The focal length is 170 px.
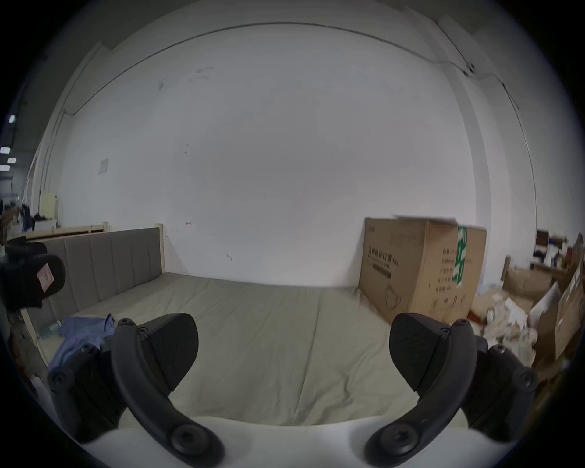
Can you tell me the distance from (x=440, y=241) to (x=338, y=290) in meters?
0.721

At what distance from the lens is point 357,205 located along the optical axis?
3.663ft

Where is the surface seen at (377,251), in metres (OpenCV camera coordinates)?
(0.495, 0.099, 0.922)

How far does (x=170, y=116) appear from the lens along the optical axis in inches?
40.30

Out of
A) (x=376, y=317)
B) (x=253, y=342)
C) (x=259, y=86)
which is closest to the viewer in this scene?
(x=253, y=342)

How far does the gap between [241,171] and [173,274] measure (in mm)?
915

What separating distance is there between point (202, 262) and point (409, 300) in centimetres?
126.9

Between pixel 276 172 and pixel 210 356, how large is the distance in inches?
41.46

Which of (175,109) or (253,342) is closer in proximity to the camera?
(253,342)

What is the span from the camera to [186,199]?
1.100 meters

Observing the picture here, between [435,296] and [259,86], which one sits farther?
[259,86]

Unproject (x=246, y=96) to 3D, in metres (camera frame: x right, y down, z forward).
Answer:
(-0.352, -1.056, 1.025)

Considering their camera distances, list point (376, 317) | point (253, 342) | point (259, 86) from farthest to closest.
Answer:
point (259, 86) → point (376, 317) → point (253, 342)

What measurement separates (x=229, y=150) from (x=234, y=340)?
1.138m

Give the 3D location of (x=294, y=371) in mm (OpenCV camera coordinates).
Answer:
(7, 414, 416)

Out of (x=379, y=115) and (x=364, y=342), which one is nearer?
(x=364, y=342)

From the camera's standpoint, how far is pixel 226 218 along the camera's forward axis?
111.7cm

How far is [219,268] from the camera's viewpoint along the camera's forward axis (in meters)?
1.145

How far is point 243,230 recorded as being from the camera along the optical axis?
1126 mm

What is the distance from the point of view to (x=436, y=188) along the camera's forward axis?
3.578 ft

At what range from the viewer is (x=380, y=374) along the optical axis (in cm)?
37.5

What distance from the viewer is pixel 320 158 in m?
1.082

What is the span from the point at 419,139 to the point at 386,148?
1.299 ft
